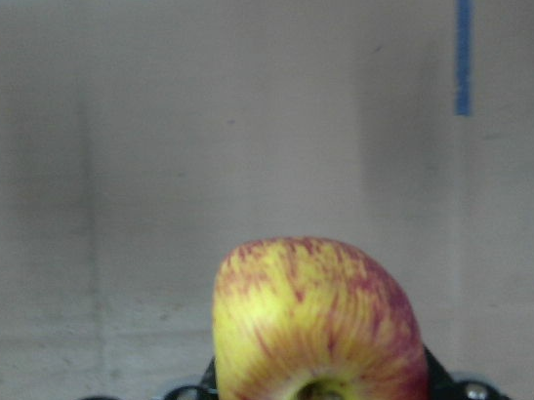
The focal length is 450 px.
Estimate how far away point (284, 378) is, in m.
0.101
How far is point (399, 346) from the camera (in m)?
0.105
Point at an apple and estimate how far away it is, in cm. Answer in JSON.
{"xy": [317, 338], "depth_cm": 9.9}
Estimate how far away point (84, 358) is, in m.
0.321
